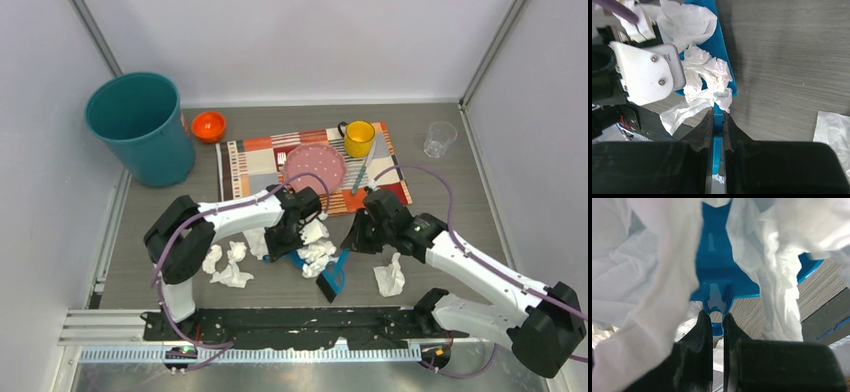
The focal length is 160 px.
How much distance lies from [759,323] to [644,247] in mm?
162

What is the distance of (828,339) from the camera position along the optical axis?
0.851 feet

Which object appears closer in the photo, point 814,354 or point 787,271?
point 814,354

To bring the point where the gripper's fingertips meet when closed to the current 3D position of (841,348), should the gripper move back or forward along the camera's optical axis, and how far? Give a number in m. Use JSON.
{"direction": "forward", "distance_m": 0.147}

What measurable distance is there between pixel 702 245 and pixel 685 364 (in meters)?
0.077

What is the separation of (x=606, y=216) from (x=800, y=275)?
4.51 inches

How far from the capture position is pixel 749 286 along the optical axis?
0.350ft

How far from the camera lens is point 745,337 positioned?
8.4 centimetres

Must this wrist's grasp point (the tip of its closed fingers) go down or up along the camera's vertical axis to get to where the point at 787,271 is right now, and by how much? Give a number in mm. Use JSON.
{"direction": "up", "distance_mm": 32}

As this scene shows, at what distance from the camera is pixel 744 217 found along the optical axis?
81mm

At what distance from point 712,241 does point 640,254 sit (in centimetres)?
4.5

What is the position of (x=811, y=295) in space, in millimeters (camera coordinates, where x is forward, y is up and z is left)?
(169, 1, -98)

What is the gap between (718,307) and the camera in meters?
0.128

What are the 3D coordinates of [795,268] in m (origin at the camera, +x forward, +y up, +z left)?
(0.088, 0.016, -0.042)

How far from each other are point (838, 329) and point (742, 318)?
15.6 centimetres

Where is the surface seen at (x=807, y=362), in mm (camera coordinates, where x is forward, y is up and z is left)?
(31, -13, -17)

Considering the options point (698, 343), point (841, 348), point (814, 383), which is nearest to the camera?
point (814, 383)

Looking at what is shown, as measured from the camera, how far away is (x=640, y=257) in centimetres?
9.8

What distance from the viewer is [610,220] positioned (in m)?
0.087

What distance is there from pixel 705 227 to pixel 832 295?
6.27 inches

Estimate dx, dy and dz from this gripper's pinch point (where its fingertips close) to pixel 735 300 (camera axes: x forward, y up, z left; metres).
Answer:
(0.016, 0.013, -0.017)

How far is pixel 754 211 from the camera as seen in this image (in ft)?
0.256

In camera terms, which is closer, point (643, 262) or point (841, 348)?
point (643, 262)

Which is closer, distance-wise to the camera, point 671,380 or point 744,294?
point 671,380

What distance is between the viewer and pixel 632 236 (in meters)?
0.092

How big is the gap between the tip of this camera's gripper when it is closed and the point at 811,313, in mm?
128

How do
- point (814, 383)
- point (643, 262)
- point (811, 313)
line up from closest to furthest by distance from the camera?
point (814, 383) < point (643, 262) < point (811, 313)
